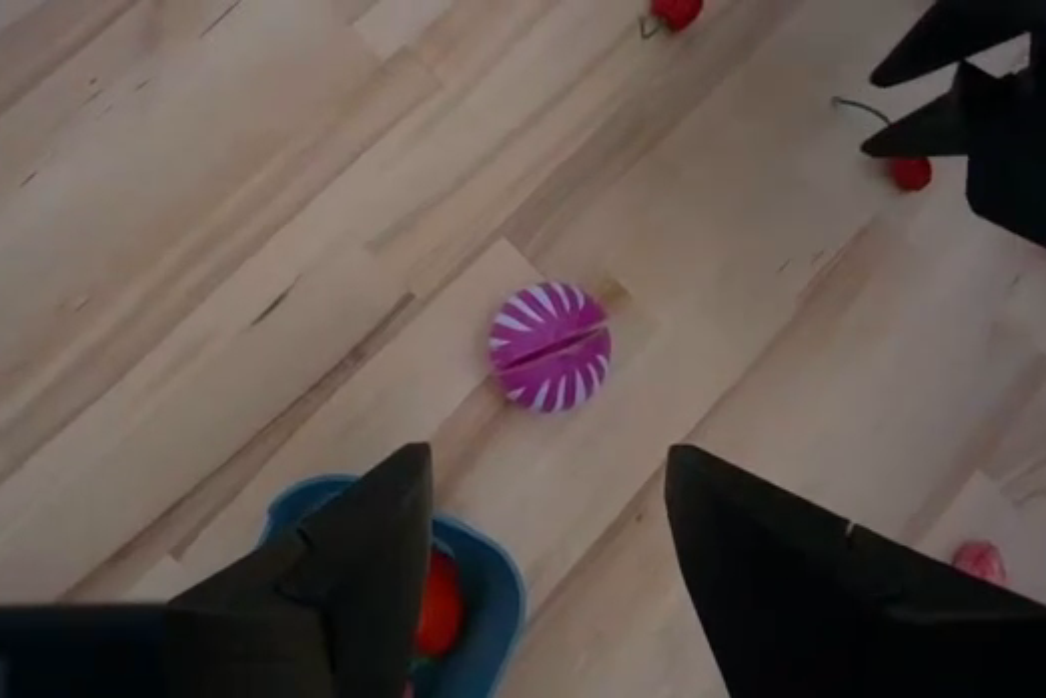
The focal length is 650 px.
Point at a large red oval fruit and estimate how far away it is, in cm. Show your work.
Position in the image: (439, 600)
Opposite edges: (435, 654), (450, 557)
Apparent span = sqrt((450 - 435)**2 + (654 - 557)**2) = 98 px
True span ~ 4.0 cm
Distance = focal length * true span / apparent span = 650 * 4.0 / 98 = 26.5 cm
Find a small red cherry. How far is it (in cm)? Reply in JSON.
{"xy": [908, 181], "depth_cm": 35.2}
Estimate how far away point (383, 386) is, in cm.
29.9
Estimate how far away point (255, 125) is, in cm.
29.4
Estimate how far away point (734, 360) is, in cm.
33.2
